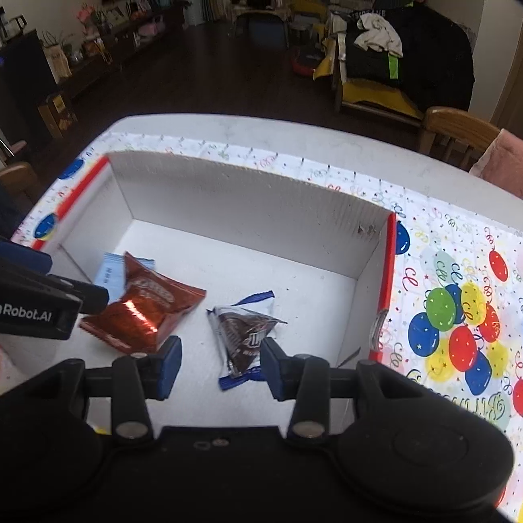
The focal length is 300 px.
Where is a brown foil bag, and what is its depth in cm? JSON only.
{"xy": [135, 324], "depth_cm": 23.9}
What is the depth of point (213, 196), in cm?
28.2
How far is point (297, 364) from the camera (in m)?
0.101
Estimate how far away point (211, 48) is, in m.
2.530
